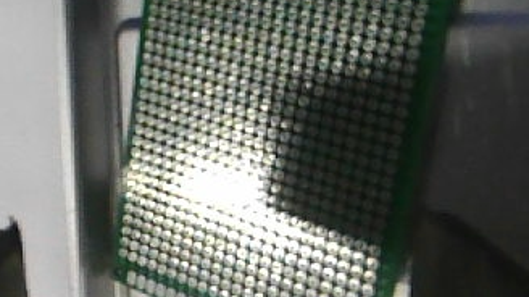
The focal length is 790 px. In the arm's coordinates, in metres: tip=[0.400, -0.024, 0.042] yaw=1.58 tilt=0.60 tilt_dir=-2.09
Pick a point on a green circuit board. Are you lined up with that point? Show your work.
Green circuit board: pixel (291, 49)
Going straight down, the gripper lands at: (315, 226)
Gap right in the picture ~ -0.004 m
Gap up in the picture ~ 0.032 m
Picture right, in the arm's axes = (cos(yaw), sin(yaw)) = (cos(1.58), sin(1.58)) = (-0.009, 1.000)
Picture up, in the arm's axes = (-sin(yaw), cos(yaw)) = (-1.000, -0.009)
Move = gap right * picture right + gap up * picture up = -0.004 * (-0.009, 1.000) + 0.032 * (-1.000, -0.009) = (-0.032, -0.004) m
New position = tip + move = (0.400, -0.024) + (-0.032, -0.004) = (0.368, -0.028) m
Distance to move = sqrt((-0.032)**2 + (-0.004)**2) = 0.032 m
Lined up (within 0.02 m)? 0.032 >= 0.02, so no
